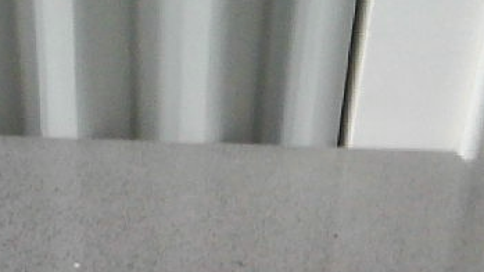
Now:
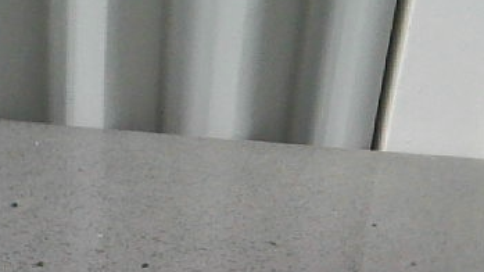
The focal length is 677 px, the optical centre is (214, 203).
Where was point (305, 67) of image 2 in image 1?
[271, 69]
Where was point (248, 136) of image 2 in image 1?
[219, 139]
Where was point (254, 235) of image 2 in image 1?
[223, 254]
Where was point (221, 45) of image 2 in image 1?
[188, 52]
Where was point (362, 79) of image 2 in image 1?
[326, 80]
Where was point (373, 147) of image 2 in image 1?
[340, 144]
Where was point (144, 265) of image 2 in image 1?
out of view
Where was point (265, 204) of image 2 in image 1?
[234, 218]
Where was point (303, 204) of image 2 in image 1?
[270, 215]
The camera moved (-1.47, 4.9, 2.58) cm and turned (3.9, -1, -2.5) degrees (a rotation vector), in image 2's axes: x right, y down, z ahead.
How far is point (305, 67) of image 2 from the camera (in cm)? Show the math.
Match in image 1: (271, 69)
Lens distortion: small
With the camera's turn undone = (271, 69) rotated by (-3.9, 1, 2.5) degrees = (287, 119)
Parallax in y = 119 − 67 = 52 px
Pixels from centre = 119 − 203 = -84 px
Depth = (focal length × move down − pixels from centre × move ahead) ÷ parallax = (677 × 4.9 − (-84) × 2.58) ÷ 52 = (3317.3 − (-216.72)) ÷ 52 = 3534.02 ÷ 52 = 68.0 cm
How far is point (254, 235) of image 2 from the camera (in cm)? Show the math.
Match in image 1: (223, 254)
Lens distortion: small
With the camera's turn undone = (223, 254) rotated by (-3.9, 1, 2.5) degrees = (232, 301)
Parallax in y = 301 − 235 = 66 px
Pixels from centre = 301 − 203 = 98 px
Depth = (focal length × move down − pixels from centre × move ahead) ÷ parallax = (677 × 4.9 − 98 × 2.58) ÷ 66 = (3317.3 − 252.84) ÷ 66 = 3064.46 ÷ 66 = 46.4 cm
